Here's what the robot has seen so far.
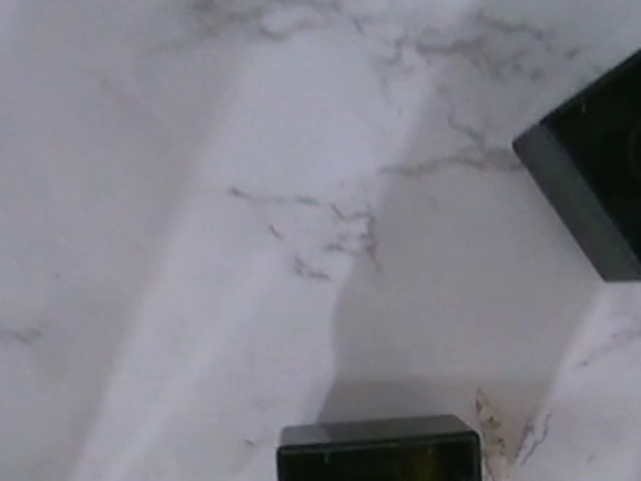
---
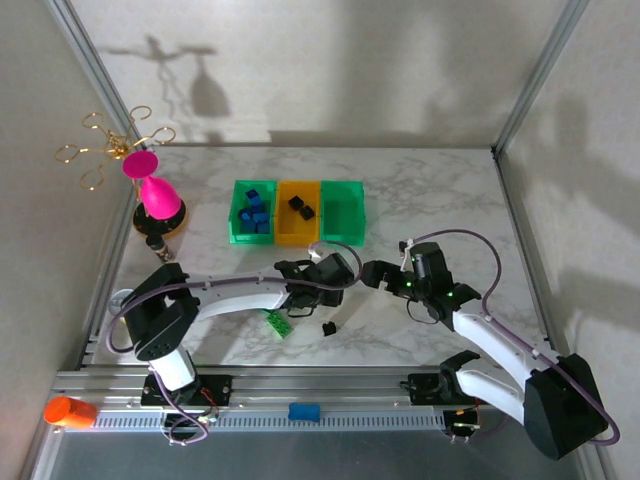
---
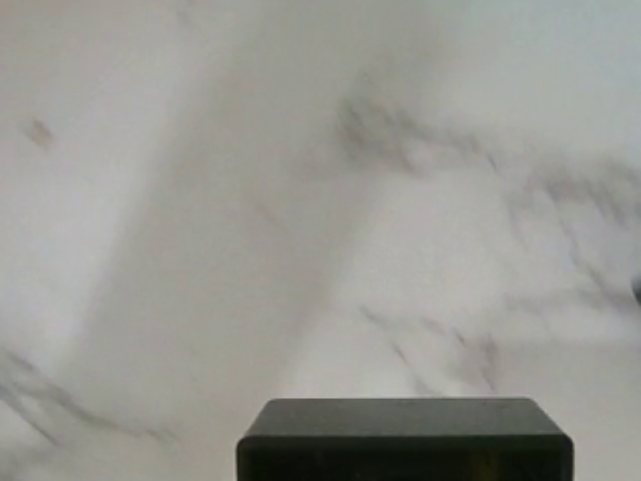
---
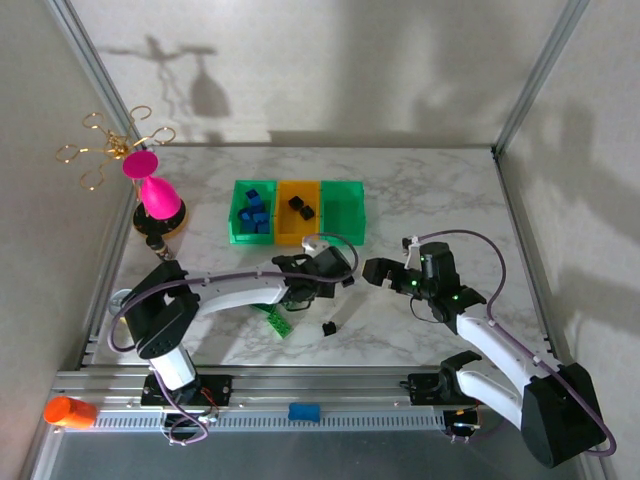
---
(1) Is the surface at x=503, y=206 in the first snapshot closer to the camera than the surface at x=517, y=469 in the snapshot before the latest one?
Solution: No
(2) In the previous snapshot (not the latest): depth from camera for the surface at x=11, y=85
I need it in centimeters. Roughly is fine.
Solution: 15 cm
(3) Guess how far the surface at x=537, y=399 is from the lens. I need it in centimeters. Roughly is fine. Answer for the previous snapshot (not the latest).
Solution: 15 cm
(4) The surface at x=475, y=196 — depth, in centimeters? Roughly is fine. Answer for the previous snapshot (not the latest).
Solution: 15 cm
